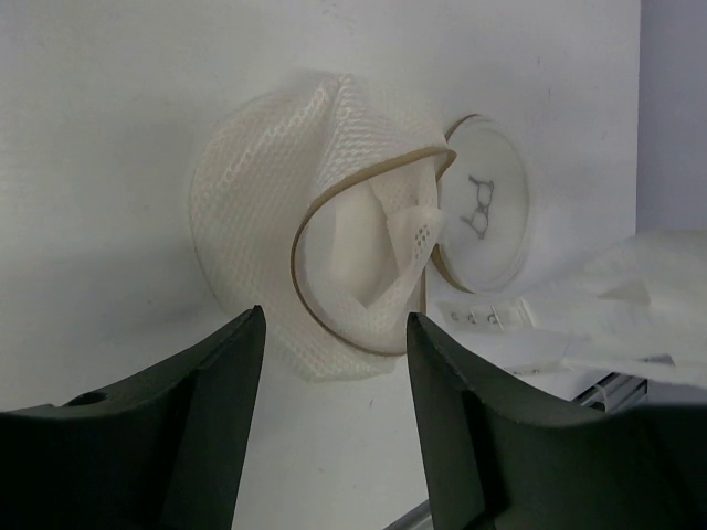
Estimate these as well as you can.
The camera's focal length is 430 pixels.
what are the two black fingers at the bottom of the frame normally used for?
gripping and picking up objects

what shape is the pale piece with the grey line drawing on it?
It's a rounded oval.

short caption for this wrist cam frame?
Gripper over white mesh item with tan trim

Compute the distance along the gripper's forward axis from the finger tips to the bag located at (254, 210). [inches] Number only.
4.2

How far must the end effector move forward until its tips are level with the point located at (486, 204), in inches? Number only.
8.7

